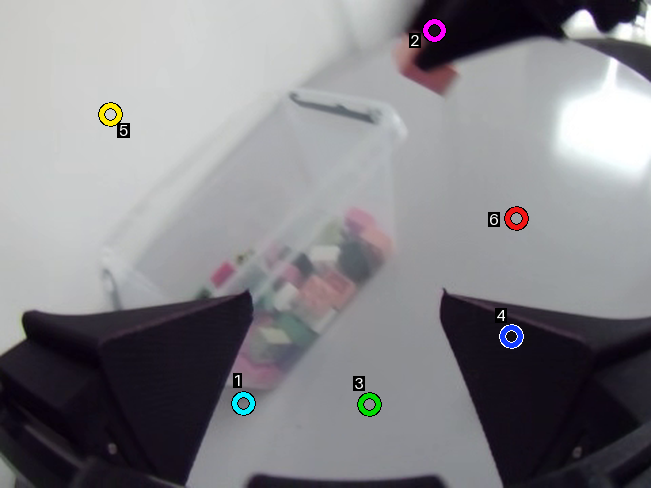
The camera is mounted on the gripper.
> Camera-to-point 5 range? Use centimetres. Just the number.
39.2
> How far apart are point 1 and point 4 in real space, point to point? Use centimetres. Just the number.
32.6
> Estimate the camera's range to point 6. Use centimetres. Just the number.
32.2
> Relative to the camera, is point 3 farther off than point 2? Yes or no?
Yes.
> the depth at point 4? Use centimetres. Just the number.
6.2
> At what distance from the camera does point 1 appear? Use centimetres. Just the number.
31.0
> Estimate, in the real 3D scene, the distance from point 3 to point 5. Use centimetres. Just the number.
56.2
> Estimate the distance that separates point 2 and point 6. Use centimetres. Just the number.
28.1
